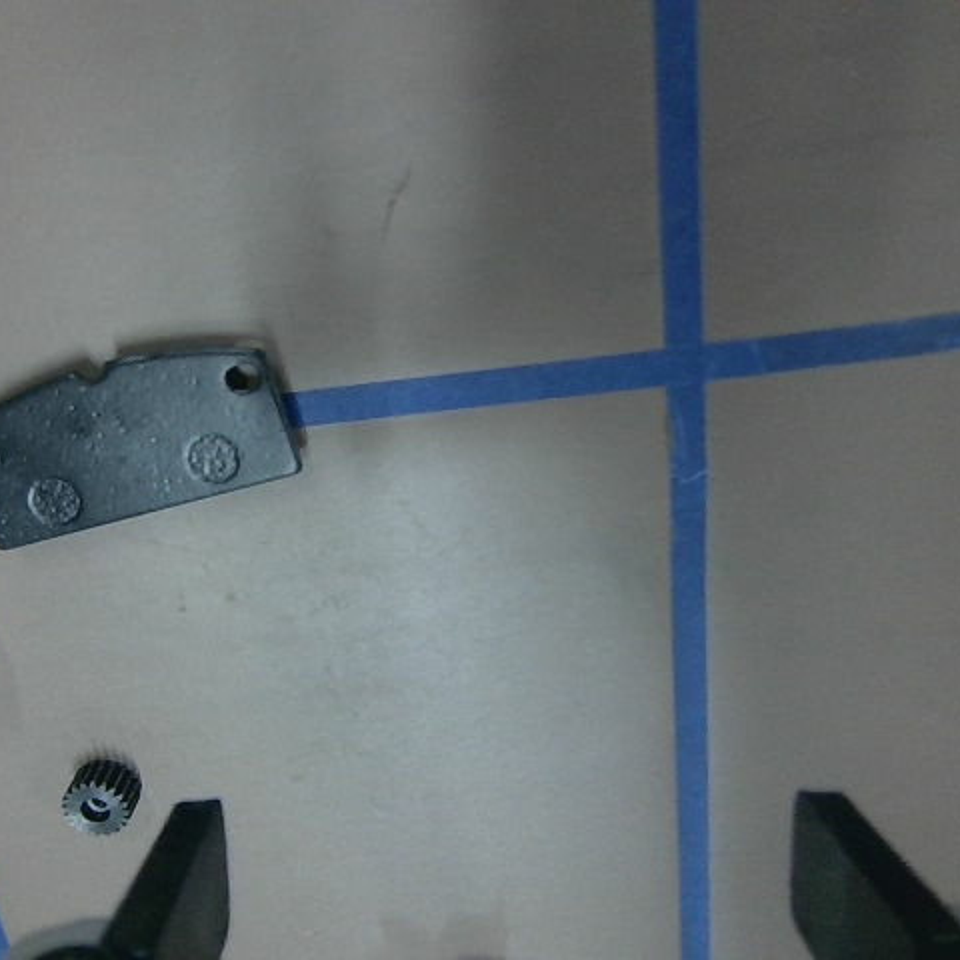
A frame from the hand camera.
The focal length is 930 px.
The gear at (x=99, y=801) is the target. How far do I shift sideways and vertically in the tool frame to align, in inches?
left: 4.6 inches, down: 2.2 inches

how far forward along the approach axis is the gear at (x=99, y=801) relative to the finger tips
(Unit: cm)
12.5 centimetres

